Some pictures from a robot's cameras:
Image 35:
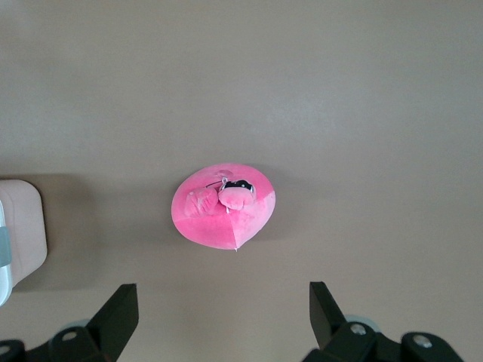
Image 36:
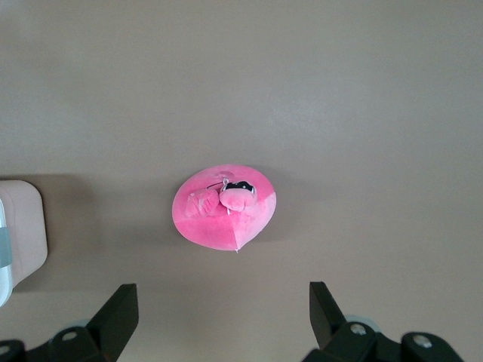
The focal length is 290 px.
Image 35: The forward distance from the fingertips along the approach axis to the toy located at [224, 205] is 287 mm.
